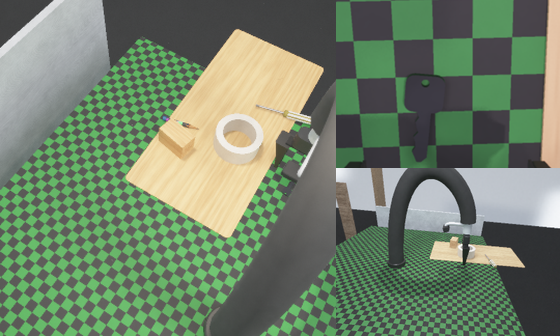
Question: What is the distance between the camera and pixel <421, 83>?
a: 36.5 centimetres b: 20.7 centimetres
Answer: b

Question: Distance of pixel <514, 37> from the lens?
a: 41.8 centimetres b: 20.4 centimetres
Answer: b

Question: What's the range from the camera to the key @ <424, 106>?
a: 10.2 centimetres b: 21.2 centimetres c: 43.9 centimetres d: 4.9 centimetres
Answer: b

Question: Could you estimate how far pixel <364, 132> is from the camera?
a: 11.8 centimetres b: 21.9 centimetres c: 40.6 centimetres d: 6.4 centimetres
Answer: b

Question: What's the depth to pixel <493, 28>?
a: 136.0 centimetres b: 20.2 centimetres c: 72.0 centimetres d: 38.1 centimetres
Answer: b

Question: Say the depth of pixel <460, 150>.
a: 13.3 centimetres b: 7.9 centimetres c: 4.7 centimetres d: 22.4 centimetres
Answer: d

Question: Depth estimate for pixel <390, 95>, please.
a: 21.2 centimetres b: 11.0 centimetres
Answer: a

